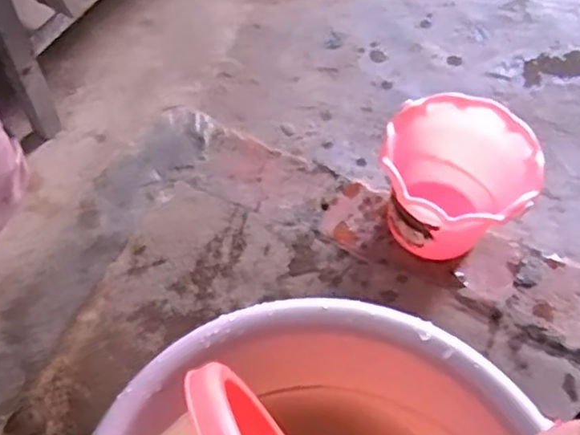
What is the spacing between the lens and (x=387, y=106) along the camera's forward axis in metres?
0.944

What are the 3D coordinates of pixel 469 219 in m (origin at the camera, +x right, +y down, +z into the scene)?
(0.181, 0.002, 0.669)

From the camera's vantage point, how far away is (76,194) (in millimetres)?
820

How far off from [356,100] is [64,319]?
1.673 feet

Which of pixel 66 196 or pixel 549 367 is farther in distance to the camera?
pixel 66 196

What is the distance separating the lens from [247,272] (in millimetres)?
790

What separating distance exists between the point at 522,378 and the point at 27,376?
0.554 meters

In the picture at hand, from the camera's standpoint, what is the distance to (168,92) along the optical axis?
92.4cm

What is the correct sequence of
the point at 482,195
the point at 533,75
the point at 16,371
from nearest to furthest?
the point at 16,371 < the point at 482,195 < the point at 533,75

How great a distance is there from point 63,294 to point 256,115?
0.366 m

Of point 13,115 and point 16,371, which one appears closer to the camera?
point 16,371

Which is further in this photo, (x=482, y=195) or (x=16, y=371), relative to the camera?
(x=482, y=195)

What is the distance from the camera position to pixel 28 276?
774 millimetres

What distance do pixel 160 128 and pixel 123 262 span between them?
20.5 cm

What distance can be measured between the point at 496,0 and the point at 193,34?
0.495 metres

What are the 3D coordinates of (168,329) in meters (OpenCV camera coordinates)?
(-0.146, 0.134, 0.757)

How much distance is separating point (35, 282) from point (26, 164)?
0.531 ft

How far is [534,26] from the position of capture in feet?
3.406

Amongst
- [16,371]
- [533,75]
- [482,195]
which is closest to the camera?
[16,371]

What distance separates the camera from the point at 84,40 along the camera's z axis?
95.6 centimetres

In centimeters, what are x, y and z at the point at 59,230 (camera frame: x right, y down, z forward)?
(-29.6, 1.7, 80.0)

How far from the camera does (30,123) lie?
86.7cm

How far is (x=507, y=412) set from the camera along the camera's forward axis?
431mm
